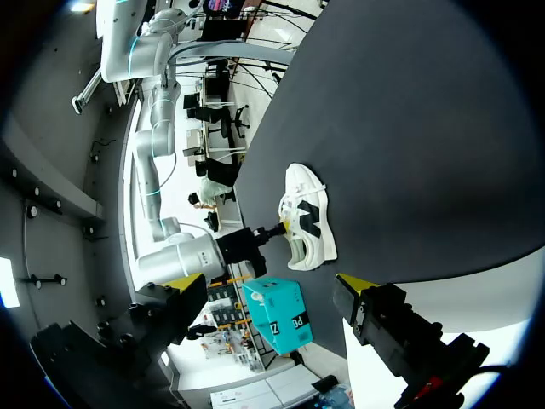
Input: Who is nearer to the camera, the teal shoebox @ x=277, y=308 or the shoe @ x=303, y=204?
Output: shoe
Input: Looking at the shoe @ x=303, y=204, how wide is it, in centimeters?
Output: 11.6
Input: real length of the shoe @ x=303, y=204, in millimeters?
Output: 275
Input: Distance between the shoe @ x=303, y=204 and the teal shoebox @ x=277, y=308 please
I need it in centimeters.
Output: 41.4
